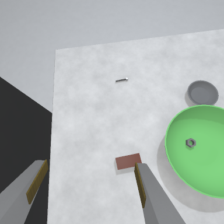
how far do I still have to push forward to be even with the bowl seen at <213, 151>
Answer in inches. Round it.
8 in

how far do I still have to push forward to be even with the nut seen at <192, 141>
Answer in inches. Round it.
9 in

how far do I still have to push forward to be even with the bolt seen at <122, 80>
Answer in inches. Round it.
14 in

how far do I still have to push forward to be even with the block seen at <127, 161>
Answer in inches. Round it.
8 in

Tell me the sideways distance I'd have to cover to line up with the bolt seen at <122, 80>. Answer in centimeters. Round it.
right by 6 cm

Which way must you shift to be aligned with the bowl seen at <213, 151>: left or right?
right

